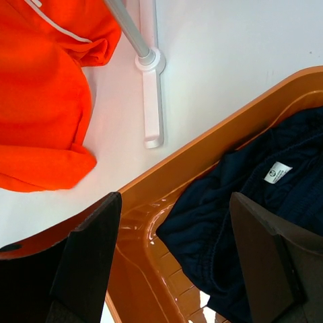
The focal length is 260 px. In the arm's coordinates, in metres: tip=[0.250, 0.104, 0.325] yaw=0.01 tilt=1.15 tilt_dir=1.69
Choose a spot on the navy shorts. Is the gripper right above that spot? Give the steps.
Navy shorts: at (282, 201)
Where the gripper would land: (216, 221)
Error right in the picture ≈ 0.090 m
Error up in the picture ≈ 0.025 m
Picture right, in the arm's axes = (cos(yaw), sin(yaw)) = (cos(0.01), sin(0.01)) = (1.000, 0.010)
Picture up, in the arm's axes = (-sin(yaw), cos(yaw)) = (-0.010, 1.000)
Move = error right · picture right + error up · picture up = 0.090 · (1.000, 0.010) + 0.025 · (-0.010, 1.000) = (0.090, 0.026) m
New position = tip + move = (0.250, 0.104) + (0.090, 0.026) = (0.340, 0.130) m
Length of the move = √(0.090² + 0.026²) = 0.094 m
Lined up (within 0.02 m)? 0.094 ≥ 0.02, so no
